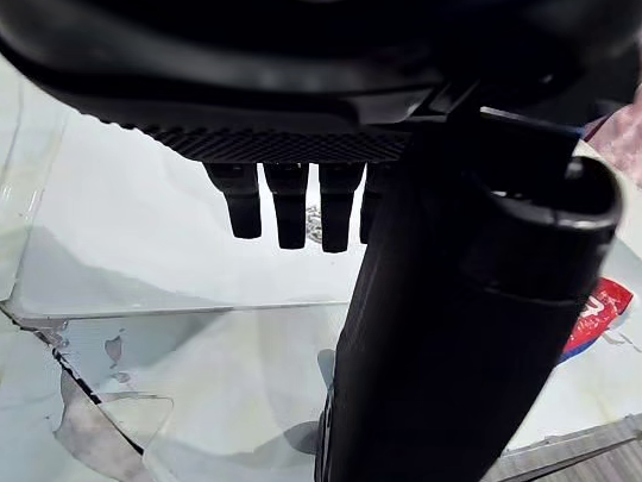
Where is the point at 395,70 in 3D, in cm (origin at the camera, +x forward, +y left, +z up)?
(5.0, -1.0, 2.3)

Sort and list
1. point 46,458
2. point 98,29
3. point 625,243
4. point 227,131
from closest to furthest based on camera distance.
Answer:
point 98,29 < point 227,131 < point 46,458 < point 625,243

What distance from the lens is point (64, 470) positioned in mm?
109

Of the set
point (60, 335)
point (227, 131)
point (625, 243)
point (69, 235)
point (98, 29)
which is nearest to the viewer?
point (98, 29)

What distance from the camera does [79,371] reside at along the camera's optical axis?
13.2cm

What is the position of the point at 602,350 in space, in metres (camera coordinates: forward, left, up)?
(0.212, -0.178, -0.069)

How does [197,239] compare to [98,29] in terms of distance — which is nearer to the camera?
[98,29]

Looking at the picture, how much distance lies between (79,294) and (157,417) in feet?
0.215

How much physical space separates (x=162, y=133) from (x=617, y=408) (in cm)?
24.8

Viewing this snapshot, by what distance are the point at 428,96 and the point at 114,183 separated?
0.212m

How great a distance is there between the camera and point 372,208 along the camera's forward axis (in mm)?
116

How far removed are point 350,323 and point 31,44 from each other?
2.50 inches

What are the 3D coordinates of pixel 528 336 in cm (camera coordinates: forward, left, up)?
(4.9, -3.0, -1.4)

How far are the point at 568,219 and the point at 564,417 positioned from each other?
17.9cm

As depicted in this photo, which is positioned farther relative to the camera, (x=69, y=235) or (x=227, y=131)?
(x=69, y=235)

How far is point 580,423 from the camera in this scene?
168mm

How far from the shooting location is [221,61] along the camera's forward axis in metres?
0.049

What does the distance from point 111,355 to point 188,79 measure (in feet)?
0.410

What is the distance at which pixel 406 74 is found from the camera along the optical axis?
0.164ft

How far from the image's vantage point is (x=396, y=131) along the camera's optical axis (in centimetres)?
6.2

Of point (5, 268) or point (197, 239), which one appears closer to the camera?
point (5, 268)

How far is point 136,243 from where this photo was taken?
0.187m

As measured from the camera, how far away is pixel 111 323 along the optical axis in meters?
0.148
